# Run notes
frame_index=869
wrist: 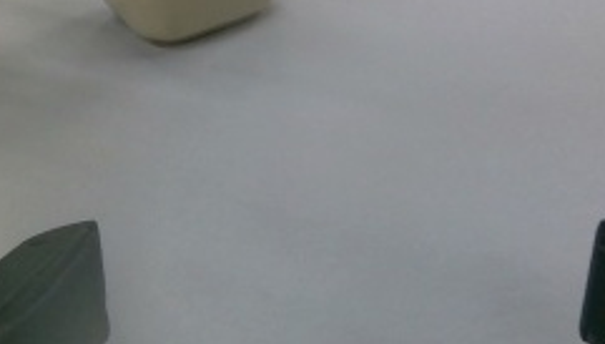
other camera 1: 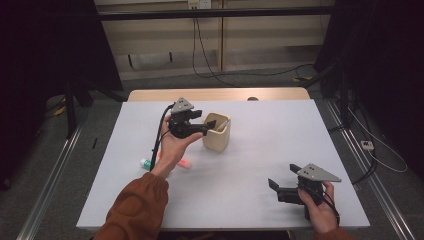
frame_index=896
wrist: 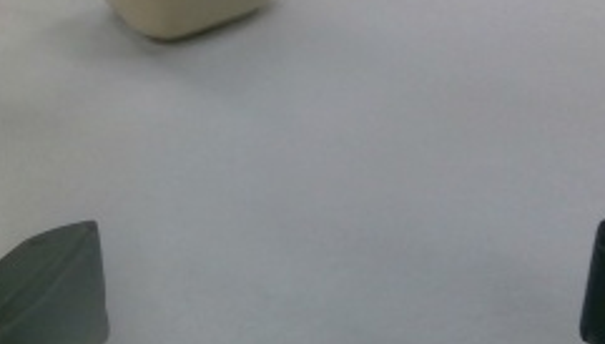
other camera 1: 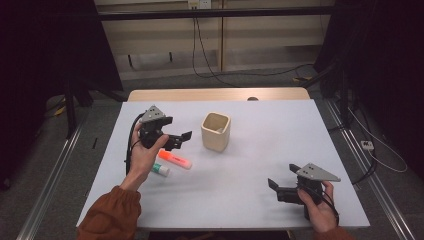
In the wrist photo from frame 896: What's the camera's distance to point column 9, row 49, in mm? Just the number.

281

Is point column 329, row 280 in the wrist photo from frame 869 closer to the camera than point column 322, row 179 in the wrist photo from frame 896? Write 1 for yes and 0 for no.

1

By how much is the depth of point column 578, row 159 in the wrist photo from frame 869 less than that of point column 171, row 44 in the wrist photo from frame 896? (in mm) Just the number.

78

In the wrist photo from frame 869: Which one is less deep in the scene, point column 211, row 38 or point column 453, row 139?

point column 453, row 139

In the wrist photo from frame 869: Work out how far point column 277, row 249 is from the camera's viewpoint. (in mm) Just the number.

170

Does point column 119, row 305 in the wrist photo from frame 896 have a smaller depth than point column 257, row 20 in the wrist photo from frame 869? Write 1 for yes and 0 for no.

1

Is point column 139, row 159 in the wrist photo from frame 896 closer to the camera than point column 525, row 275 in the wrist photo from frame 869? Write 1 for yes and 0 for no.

0

